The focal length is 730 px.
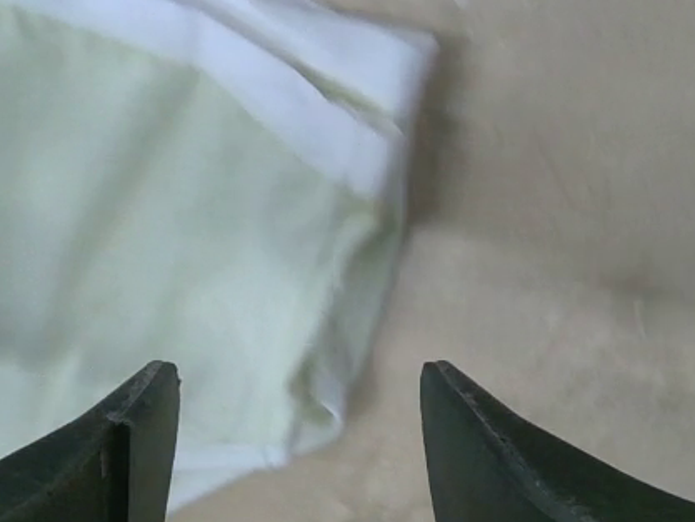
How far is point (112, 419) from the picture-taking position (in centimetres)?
10.4

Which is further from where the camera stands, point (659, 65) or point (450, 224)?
point (450, 224)

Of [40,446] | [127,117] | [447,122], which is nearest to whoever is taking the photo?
[40,446]

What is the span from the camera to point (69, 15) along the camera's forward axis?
0.661 ft

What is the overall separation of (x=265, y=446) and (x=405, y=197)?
0.09 m

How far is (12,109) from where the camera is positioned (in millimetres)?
222

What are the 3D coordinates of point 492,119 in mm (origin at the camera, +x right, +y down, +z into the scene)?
(33, -32, 169)

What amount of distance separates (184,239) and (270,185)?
36mm

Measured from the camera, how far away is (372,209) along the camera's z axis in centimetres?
18.4

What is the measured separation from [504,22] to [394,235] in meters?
0.06

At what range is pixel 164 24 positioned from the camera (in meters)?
0.19

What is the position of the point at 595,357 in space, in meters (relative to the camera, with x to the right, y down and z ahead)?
(0.060, 0.024, 0.179)

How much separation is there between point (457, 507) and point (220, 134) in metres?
0.12

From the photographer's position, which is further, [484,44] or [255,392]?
[255,392]

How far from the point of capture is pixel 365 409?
21.1cm

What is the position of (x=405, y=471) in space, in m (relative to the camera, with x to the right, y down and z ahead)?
(0.017, 0.063, 0.214)

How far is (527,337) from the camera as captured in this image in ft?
0.60

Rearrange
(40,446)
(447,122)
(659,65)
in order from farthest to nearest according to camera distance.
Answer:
(447,122), (659,65), (40,446)

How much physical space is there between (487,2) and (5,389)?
22.6 cm

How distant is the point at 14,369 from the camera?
26.8 cm

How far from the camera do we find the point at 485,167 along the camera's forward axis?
0.568 feet

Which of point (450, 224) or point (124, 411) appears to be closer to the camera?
point (124, 411)

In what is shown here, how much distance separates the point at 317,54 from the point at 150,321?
103 millimetres
